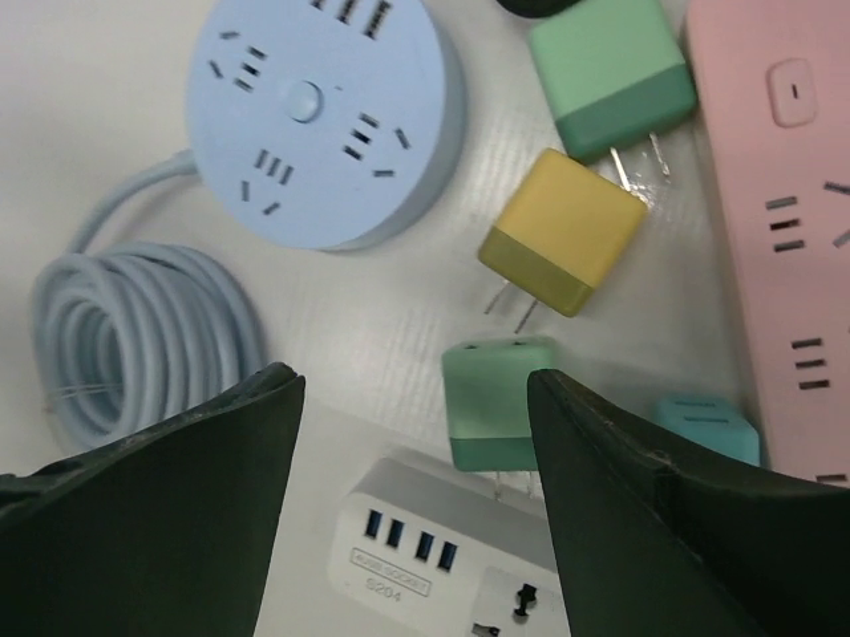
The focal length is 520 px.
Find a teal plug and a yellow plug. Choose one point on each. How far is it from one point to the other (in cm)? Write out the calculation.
Teal plug: at (485, 372), depth ≈ 18.7 cm
Yellow plug: at (567, 224), depth ≈ 17.0 cm
Difference in the image plane ≈ 5.6 cm
Depth difference = 18.7 − 17.0 = 1.7 cm
Distance = √(difference in the image plane² + depth difference²) = √(5.6² + 1.7²) = 5.9 cm
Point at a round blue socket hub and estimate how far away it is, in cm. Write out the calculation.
Pixel: (326, 109)
Opposite edges: (189, 124), (465, 124)
Size in the image = 465 − 189 = 276 px
Actual size ≈ 11.0 cm
Depth = focal length × actual size ÷ size in the image = 520 × 11.0 ÷ 276 = 20.7 cm
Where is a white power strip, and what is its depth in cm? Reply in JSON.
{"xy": [438, 556], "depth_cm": 19.6}
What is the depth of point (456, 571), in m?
0.20
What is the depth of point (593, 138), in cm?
16.6
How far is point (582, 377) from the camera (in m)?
0.20
